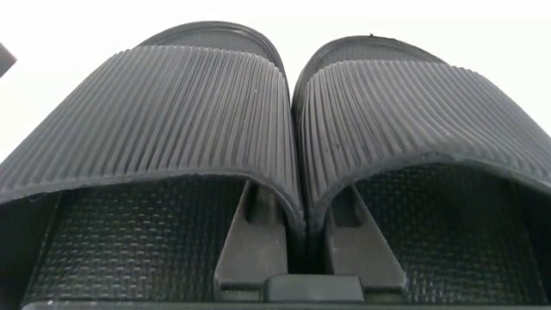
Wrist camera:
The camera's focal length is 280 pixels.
### Estimate how far the surface at x=117, y=224 lies from the surface at x=191, y=232 in the physical scene.
[A] 2.6 centimeters
[B] 3.8 centimeters
[A] 2.6 centimeters

### From the camera's point of view, is the surface at x=94, y=233 more than 6 centimeters away?
[A] Yes
[B] No
[A] Yes

### how far away is the surface at x=92, y=248 from the camera in this shot
[A] 46.8 centimeters
[B] 9.3 centimeters
[C] 15.9 centimeters
[D] 27.3 centimeters
[B] 9.3 centimeters

### Depth reading at the surface at x=99, y=248?
[A] 9.3 centimeters
[B] 19.9 centimeters
[C] 89.8 centimeters
[D] 42.2 centimeters
[A] 9.3 centimeters

### What distance separates the surface at x=153, y=257 from the camera?
[A] 5.0 centimeters
[B] 2.7 centimeters
[C] 9.4 centimeters
[C] 9.4 centimeters

### Is the camera more than 20 centimeters away from the surface at x=191, y=232?
[A] Yes
[B] No
[B] No

